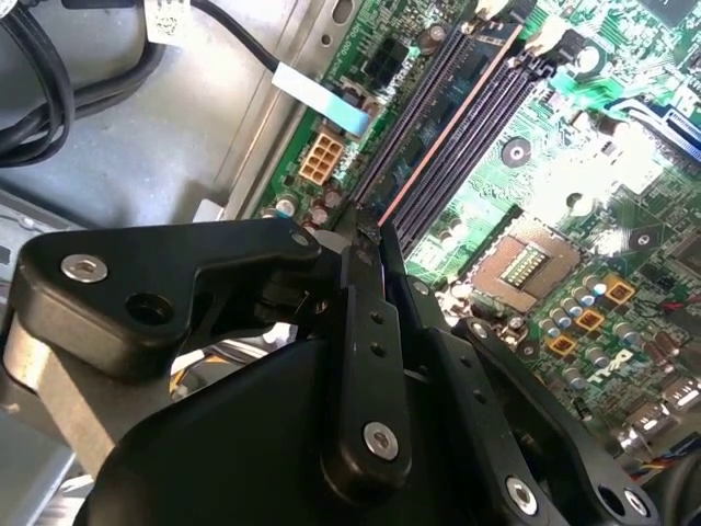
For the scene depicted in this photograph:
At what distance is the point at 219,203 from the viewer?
0.201 m

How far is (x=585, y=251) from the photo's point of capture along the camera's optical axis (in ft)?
0.634

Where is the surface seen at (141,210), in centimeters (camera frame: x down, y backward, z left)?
(-2.4, -20.5, 9.8)

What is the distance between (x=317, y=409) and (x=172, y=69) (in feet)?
0.523

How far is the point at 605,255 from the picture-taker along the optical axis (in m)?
0.197

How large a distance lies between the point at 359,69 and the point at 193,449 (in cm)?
14.2

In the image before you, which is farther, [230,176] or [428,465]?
[230,176]

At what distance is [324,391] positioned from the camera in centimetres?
7.7

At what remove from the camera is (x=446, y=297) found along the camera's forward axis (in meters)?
0.205

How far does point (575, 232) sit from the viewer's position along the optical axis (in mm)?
192

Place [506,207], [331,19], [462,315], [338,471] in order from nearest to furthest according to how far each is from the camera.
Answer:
[338,471] → [331,19] → [506,207] → [462,315]

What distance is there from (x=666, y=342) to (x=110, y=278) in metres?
0.256

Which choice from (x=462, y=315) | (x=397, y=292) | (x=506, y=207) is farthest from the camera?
(x=462, y=315)

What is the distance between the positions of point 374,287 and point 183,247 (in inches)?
1.94

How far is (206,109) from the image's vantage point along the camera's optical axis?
182 mm

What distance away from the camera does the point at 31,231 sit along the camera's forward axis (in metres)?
0.144

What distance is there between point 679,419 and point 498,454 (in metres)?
0.234

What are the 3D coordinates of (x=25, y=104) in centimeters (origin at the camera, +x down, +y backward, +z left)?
(-6.5, -17.5, 13.2)

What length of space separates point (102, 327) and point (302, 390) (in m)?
0.034

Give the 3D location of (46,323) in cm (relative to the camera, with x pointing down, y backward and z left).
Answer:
(1.0, -6.6, 4.7)

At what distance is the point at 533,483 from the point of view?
69mm

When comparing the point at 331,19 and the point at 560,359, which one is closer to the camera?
the point at 331,19

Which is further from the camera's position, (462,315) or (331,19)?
(462,315)
